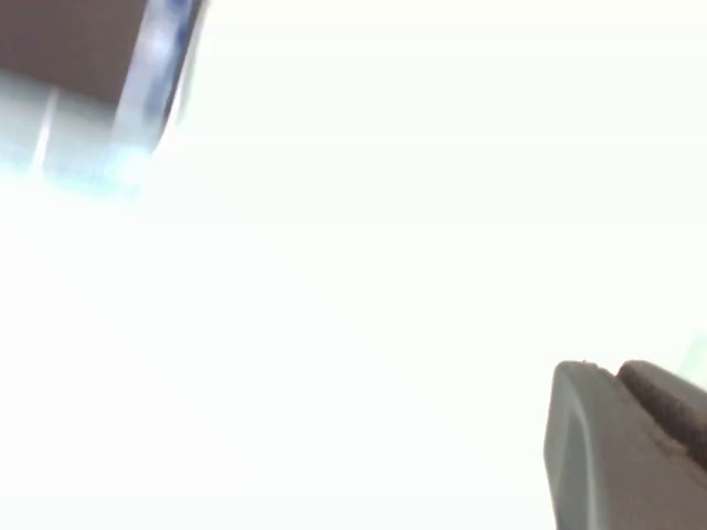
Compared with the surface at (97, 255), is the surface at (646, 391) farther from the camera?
no

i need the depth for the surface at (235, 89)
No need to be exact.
21 centimetres

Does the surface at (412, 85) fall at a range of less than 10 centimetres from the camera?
no

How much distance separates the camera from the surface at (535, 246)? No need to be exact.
21 centimetres

